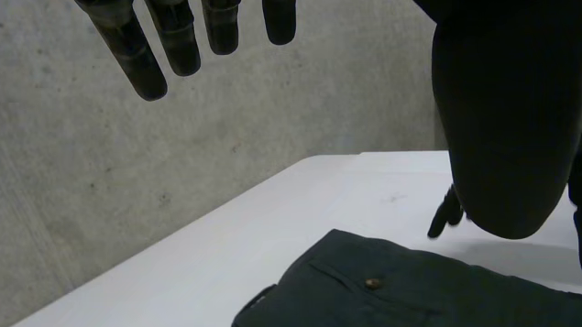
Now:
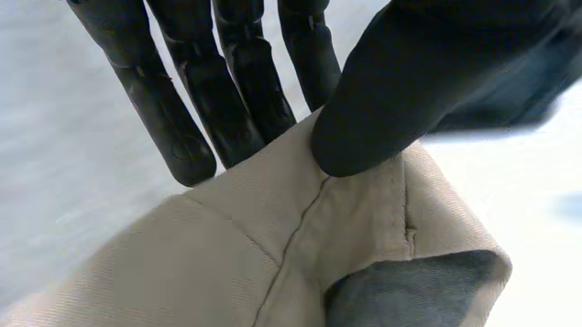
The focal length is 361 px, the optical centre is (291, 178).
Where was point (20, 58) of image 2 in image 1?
out of view
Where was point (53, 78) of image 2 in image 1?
out of view
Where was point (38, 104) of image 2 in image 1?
out of view
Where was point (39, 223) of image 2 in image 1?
out of view
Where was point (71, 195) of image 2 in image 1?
out of view
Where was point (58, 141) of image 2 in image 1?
out of view
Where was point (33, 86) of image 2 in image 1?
out of view
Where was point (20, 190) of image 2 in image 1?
out of view
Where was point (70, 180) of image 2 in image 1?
out of view
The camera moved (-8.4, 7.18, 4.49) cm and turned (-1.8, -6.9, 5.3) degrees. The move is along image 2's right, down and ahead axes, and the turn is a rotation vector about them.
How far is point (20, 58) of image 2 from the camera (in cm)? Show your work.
Same point in image 1: out of view, so can't triangulate
Depth ≈ 47.9 cm
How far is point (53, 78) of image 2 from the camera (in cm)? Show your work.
Same point in image 1: out of view, so can't triangulate
Depth ≈ 50.2 cm
